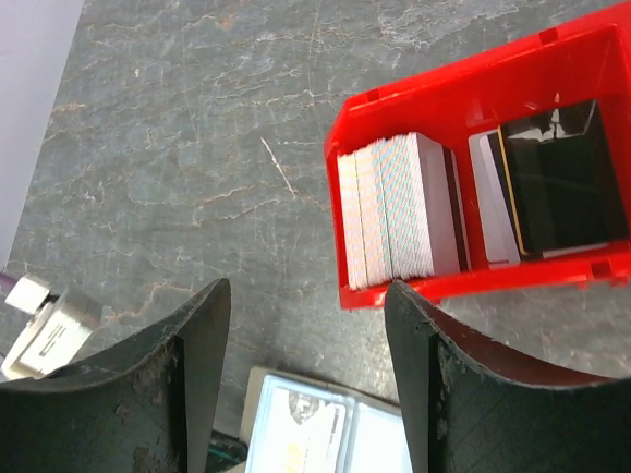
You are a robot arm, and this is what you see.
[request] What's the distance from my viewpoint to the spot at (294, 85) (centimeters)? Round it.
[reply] 37
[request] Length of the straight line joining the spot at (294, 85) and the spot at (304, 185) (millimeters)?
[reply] 90
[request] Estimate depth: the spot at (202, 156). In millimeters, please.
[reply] 407
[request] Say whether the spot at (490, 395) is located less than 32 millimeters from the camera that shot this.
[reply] Nope.
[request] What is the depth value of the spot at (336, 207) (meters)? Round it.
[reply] 0.28
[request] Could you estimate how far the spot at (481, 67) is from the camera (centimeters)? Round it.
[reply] 22
